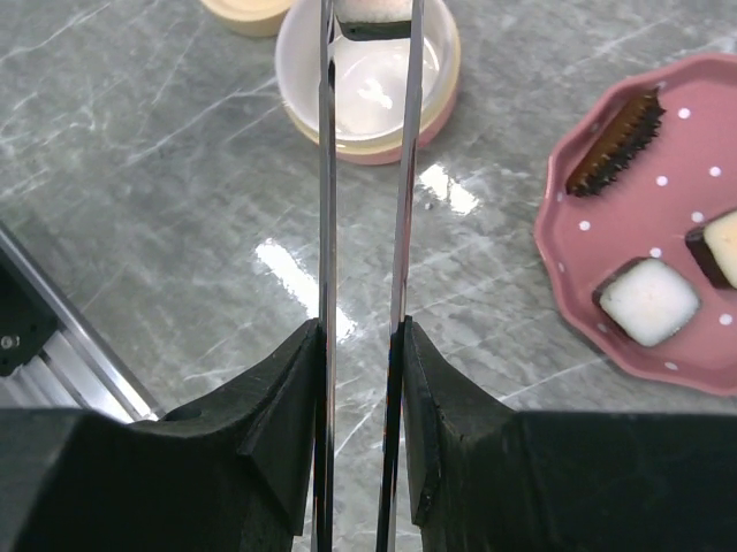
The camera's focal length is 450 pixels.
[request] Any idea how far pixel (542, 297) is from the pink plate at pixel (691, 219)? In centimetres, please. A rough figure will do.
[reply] 10 centimetres.
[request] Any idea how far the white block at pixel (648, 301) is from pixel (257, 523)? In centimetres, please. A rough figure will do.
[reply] 25 centimetres.
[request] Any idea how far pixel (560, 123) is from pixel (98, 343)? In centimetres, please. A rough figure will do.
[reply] 39 centimetres.
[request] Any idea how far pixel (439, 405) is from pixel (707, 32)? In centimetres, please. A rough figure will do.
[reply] 33 centimetres.
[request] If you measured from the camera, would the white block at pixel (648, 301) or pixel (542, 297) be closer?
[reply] The white block at pixel (648, 301).
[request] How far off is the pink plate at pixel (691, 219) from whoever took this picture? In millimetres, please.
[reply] 273 millimetres.
